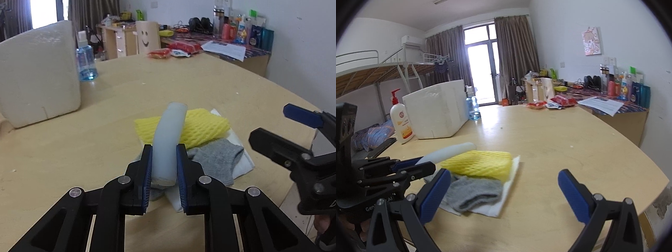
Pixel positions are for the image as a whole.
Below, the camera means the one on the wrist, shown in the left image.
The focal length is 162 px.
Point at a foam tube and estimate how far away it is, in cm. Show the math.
Position in the image: (169, 134)
Edges: (152, 143), (176, 147)
Apparent size = sqrt((176 - 152)^2 + (147 - 143)^2) = 24 px
Actual size ≈ 1.8 cm
Depth = focal length * actual size / apparent size = 162 * 1.8 / 24 = 12.2 cm
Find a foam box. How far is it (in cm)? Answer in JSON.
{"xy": [31, 74], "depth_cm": 18.9}
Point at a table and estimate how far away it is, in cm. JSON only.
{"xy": [57, 152], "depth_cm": 18.3}
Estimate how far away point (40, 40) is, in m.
0.175
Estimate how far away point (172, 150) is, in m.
0.112
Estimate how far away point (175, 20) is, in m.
1.602
